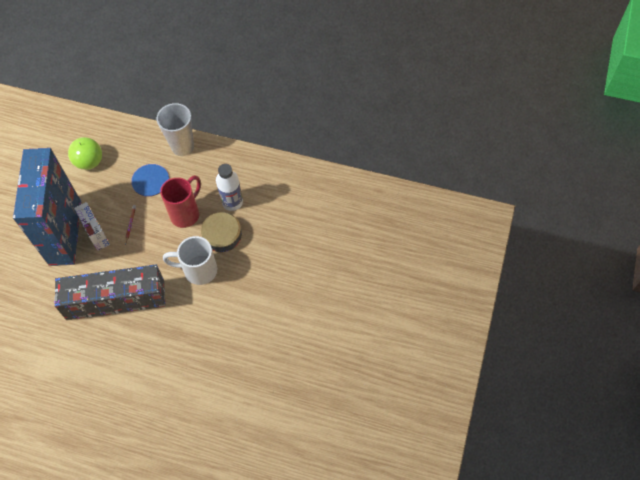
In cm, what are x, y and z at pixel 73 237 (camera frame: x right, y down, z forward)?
(-53.1, -0.5, 168.4)

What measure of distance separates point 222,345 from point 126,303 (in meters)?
0.213

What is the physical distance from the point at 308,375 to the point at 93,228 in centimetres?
54.9

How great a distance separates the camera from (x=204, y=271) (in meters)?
1.608

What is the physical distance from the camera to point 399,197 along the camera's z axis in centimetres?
174.4

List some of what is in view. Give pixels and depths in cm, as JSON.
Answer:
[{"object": "box", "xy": [91, 226], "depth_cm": 165.1}, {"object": "can", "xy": [221, 231], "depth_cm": 167.4}]

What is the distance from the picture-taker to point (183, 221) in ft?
5.559

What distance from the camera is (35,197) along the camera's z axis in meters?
1.515

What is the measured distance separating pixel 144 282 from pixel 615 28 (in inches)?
78.99

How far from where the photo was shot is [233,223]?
5.520 feet

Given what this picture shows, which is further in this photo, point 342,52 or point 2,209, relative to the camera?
point 342,52

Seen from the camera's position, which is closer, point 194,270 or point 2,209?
point 194,270

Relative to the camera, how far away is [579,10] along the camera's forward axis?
9.175ft

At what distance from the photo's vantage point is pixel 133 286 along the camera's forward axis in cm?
157.3

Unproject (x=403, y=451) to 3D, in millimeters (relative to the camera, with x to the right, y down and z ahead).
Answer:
(159, 402, 1485)

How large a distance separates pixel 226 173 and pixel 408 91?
3.898ft

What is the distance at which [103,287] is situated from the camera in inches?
61.94

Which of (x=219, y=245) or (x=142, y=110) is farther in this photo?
(x=142, y=110)
